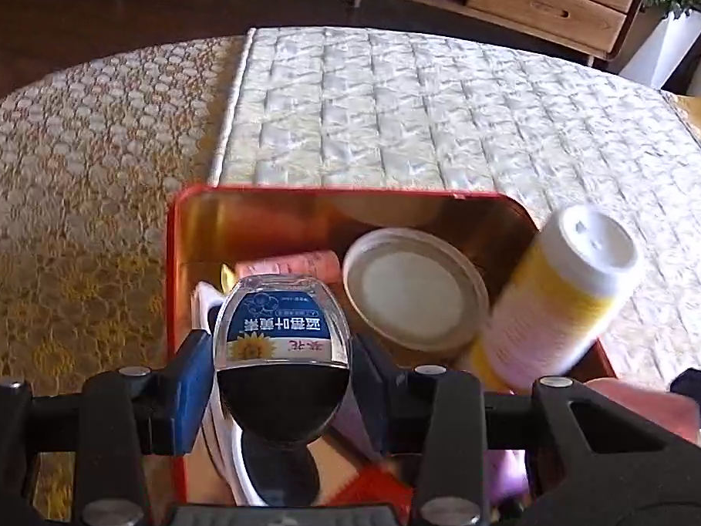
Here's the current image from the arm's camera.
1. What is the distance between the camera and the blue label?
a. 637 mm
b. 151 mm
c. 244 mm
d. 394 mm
b
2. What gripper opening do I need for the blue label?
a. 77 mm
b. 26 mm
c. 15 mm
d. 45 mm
b
